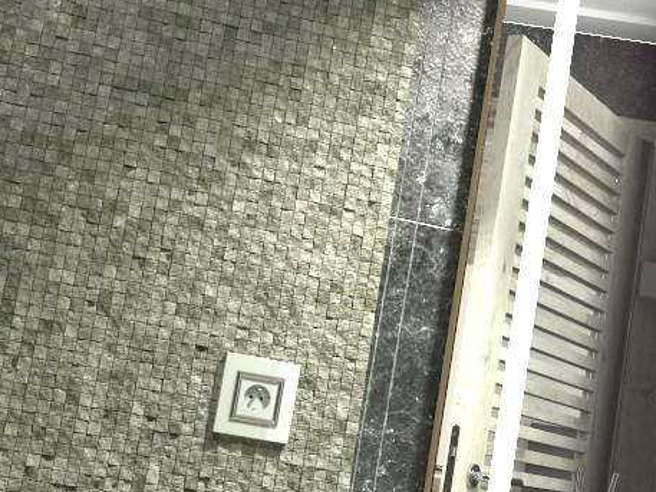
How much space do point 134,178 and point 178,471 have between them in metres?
0.47

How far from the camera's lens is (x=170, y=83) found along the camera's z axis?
205 cm

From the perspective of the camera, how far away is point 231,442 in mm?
2013

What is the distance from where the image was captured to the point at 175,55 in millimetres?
2062

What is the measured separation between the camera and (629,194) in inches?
85.5

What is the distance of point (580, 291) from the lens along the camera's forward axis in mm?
2131

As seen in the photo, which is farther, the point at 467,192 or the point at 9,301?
the point at 467,192

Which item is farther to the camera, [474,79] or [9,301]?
[474,79]

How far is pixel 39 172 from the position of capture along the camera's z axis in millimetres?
1991

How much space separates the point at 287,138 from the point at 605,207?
0.56 m

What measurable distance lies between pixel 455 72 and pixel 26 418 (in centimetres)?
92

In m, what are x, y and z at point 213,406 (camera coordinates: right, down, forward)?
(-0.18, 0.26, 2.01)

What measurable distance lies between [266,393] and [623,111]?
80cm

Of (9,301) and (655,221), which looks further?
(655,221)

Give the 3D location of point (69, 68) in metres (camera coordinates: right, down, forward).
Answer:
(-0.41, -0.29, 2.02)

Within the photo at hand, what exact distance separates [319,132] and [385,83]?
15 cm

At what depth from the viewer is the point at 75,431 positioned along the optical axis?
1957 millimetres

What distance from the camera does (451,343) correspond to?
82.0 inches

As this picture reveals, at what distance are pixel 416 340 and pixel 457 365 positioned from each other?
0.08 m

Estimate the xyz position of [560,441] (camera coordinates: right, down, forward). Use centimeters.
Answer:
(39, 33, 209)

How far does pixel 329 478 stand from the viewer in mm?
2037
